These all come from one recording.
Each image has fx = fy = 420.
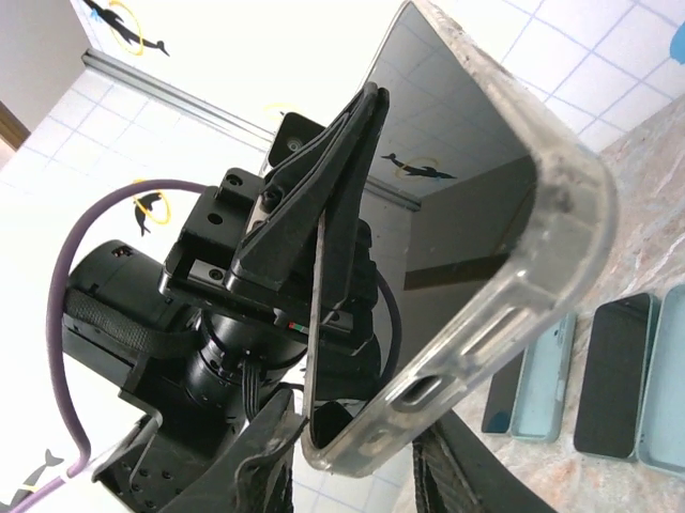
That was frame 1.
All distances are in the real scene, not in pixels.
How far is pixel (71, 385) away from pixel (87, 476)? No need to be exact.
561 mm
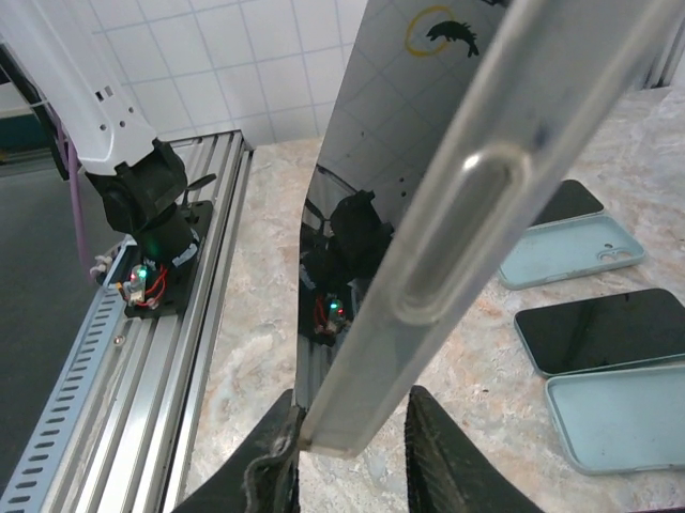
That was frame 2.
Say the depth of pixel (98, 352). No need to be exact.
439 mm
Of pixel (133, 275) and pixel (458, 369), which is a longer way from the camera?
pixel (133, 275)
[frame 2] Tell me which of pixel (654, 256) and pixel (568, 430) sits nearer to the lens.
pixel (568, 430)
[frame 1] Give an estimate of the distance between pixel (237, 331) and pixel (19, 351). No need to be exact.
772 mm
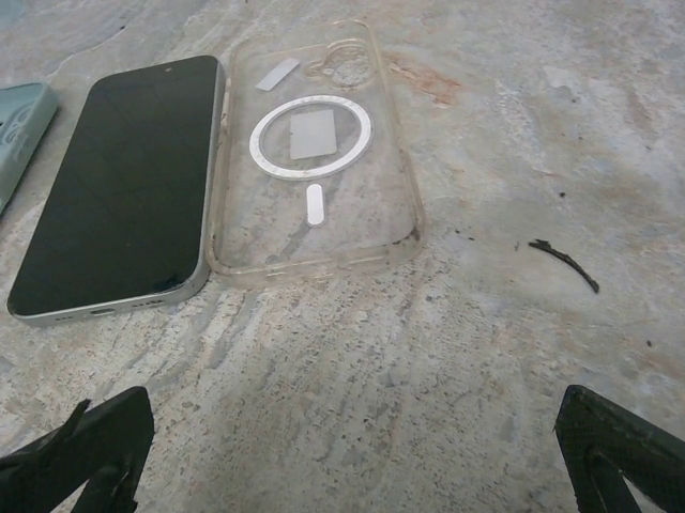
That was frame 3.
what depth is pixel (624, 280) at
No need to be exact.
128 mm
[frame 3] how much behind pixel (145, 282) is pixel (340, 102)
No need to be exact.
57 mm
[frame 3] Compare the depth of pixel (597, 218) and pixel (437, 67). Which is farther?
pixel (437, 67)
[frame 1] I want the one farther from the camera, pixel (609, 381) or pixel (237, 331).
pixel (609, 381)
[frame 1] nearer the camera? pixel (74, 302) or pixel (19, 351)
pixel (74, 302)
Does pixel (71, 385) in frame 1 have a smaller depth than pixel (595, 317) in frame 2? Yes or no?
no
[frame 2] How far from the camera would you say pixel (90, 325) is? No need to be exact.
467 mm
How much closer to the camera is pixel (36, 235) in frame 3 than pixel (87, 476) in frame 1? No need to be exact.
116 mm
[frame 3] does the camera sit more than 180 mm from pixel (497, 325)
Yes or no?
no
